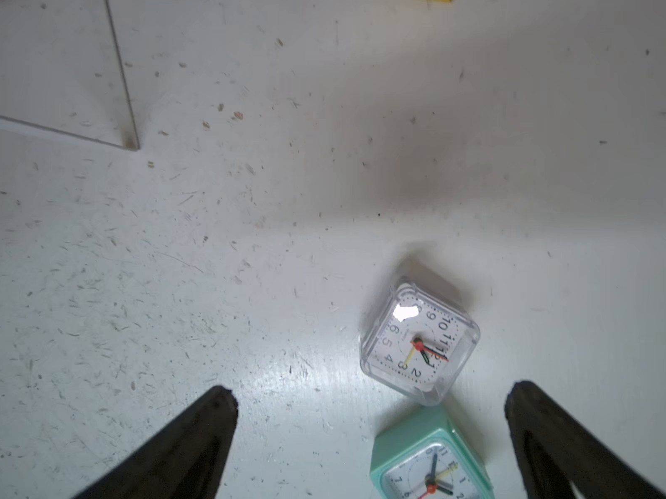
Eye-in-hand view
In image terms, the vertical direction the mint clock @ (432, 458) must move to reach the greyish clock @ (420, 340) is up.
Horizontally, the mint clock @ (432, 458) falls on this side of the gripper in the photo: right
